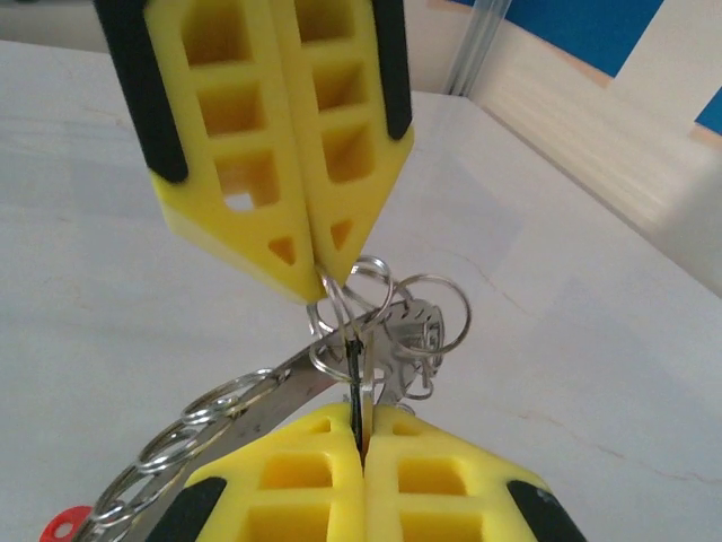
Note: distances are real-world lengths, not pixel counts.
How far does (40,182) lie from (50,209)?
0.115 ft

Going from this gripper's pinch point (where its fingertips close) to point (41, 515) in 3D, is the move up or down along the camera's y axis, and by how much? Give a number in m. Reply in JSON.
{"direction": "down", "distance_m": 0.066}

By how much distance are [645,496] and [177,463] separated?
0.918 feet

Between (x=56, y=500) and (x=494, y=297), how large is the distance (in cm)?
31.3

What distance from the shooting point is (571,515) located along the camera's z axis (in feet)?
0.79

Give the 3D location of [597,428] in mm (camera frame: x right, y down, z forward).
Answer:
(159, 105, 293)

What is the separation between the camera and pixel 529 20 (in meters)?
0.71

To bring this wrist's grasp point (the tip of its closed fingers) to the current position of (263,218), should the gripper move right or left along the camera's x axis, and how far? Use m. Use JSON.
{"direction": "left", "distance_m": 0.019}

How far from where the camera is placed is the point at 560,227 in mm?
504

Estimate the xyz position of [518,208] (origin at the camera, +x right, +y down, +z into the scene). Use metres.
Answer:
(0.185, -0.073, 0.513)

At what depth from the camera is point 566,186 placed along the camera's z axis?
602 millimetres

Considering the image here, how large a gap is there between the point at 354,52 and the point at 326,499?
74 mm

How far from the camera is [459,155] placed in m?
0.58

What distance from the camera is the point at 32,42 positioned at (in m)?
0.54

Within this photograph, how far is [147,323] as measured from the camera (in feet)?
0.85

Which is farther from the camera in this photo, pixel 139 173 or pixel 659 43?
pixel 659 43

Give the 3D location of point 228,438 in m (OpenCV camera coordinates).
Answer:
(-0.035, 0.045, 0.118)

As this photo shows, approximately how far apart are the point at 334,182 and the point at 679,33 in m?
0.64

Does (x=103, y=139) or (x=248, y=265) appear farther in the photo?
(x=103, y=139)

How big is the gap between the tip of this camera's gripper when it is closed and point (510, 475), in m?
0.04

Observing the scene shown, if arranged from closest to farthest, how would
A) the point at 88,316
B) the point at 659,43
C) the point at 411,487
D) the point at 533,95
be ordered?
the point at 411,487 < the point at 88,316 < the point at 659,43 < the point at 533,95

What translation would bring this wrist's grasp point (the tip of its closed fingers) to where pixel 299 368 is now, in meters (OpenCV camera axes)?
(-0.018, -0.006, 0.031)

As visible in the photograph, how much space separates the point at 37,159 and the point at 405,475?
0.40 meters

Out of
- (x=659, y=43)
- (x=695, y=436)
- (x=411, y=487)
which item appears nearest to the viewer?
(x=411, y=487)

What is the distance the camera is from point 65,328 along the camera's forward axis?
244 millimetres

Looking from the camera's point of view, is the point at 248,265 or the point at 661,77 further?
the point at 661,77

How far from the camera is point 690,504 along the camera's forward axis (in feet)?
0.88
